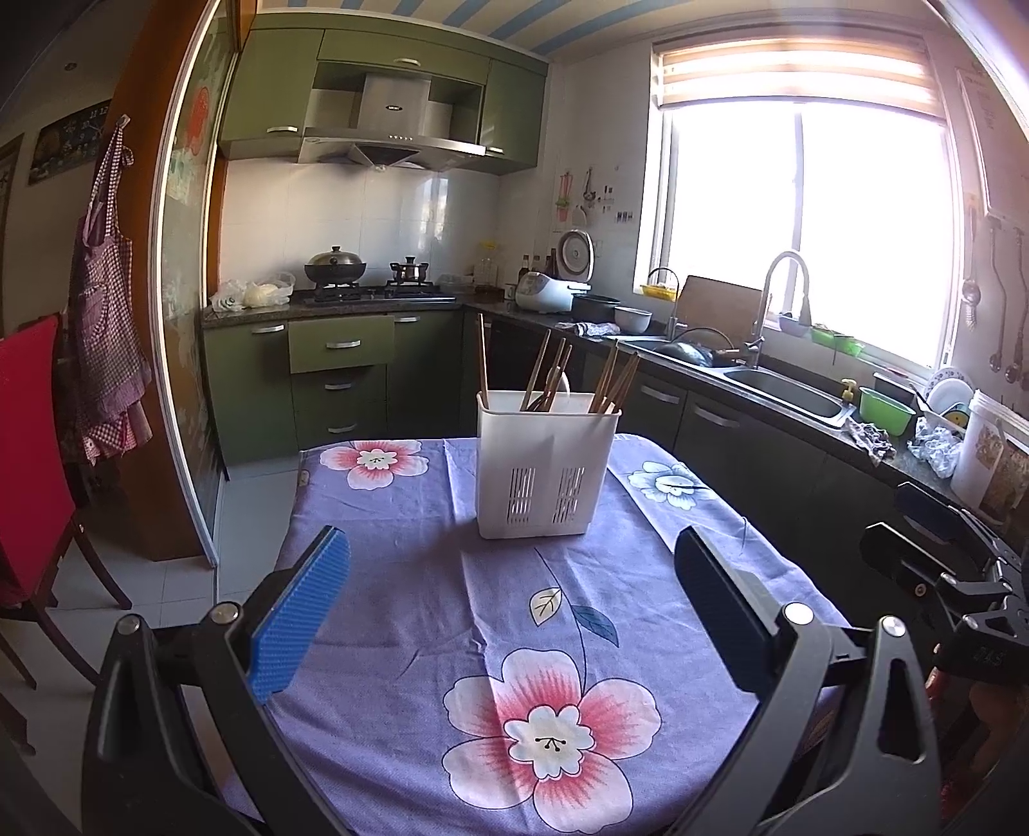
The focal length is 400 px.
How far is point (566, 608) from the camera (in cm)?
34.6
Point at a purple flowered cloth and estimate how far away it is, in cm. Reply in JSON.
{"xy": [515, 644], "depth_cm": 30.4}
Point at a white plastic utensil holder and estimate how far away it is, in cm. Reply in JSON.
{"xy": [544, 467], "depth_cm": 40.4}
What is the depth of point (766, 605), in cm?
6.9
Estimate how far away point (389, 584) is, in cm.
35.2
